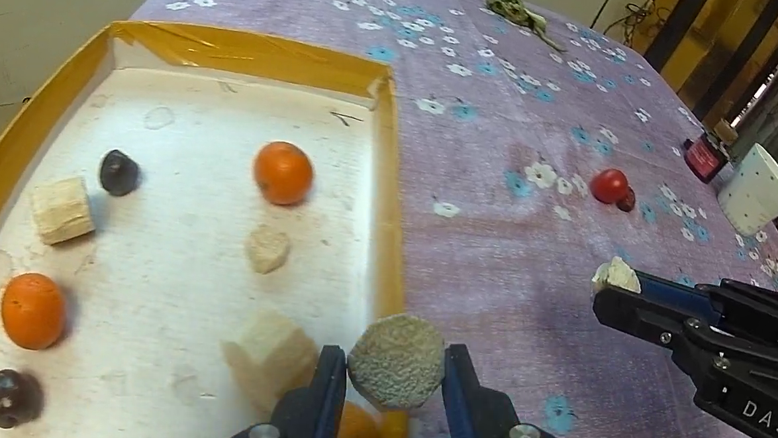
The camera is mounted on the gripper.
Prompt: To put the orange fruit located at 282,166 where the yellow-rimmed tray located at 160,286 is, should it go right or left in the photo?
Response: left

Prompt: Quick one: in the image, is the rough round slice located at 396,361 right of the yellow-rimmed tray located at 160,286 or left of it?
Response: right

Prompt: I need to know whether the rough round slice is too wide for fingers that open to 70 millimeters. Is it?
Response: no

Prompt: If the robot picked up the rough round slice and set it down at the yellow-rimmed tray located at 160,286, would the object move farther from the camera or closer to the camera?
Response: farther

